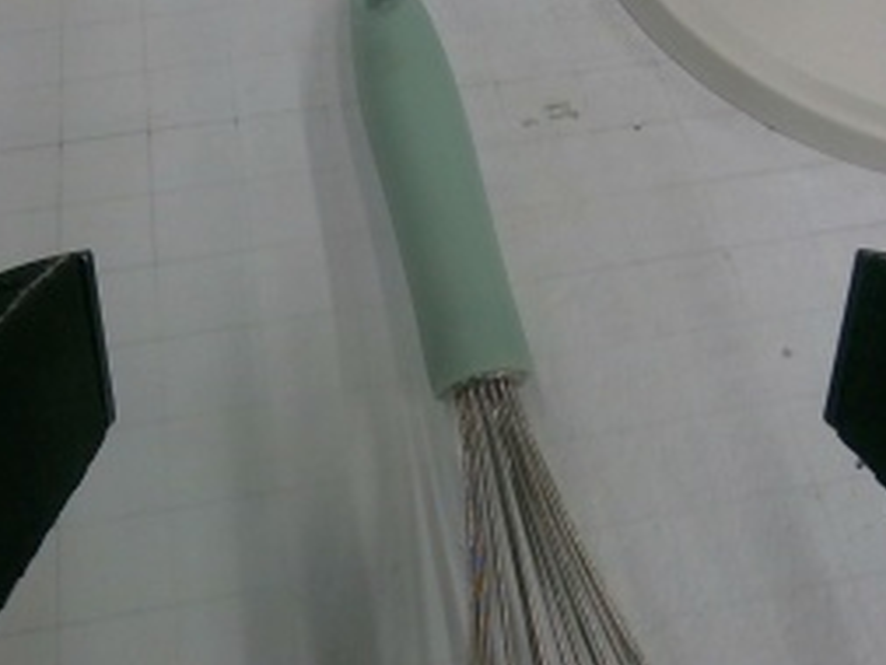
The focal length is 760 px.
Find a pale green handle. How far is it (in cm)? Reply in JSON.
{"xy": [471, 327], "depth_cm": 15.4}
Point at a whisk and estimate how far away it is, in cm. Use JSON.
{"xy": [548, 624], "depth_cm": 15.6}
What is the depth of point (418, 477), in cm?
16.8
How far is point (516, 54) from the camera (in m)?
0.215
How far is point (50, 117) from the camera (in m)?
0.205
